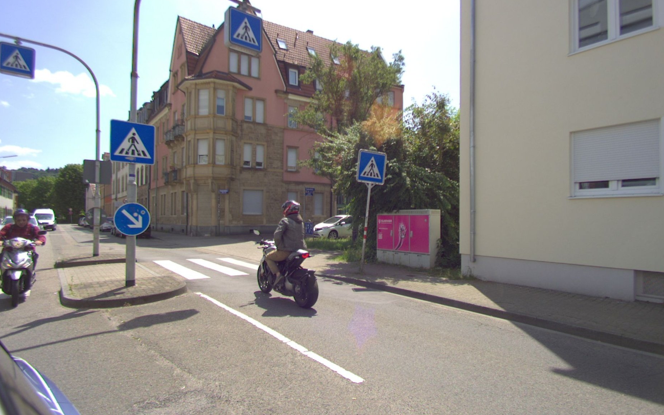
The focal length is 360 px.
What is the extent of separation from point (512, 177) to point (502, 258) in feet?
5.77

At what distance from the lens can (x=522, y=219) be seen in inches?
302

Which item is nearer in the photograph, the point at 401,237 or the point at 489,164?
the point at 489,164

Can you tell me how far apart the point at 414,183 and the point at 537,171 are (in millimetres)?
3378

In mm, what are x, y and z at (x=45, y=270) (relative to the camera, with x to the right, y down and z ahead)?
(-6327, 1341, 7879)

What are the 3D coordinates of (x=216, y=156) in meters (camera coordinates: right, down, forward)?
(-8.09, -3.45, 25.15)

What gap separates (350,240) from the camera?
16.5m

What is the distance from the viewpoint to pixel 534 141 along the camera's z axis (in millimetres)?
7497

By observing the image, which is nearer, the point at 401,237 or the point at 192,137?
the point at 401,237

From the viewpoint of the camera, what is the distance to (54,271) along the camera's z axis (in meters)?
7.65

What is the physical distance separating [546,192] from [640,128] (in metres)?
1.78

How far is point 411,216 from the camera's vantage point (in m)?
10.2

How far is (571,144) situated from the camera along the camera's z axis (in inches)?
279

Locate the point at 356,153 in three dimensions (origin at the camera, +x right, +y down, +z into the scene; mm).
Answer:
(627, -1323, 9149)

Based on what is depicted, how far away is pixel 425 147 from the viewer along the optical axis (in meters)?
11.3

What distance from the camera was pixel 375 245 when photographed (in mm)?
11223

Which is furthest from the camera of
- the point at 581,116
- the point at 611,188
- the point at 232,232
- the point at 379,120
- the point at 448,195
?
the point at 232,232

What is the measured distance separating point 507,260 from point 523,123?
2897 millimetres

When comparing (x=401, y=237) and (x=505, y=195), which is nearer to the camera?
(x=505, y=195)

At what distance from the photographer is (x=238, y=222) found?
2605cm

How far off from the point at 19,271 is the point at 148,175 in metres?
33.2

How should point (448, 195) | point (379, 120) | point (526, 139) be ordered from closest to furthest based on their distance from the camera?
point (526, 139) < point (448, 195) < point (379, 120)

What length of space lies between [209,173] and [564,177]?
2200 cm
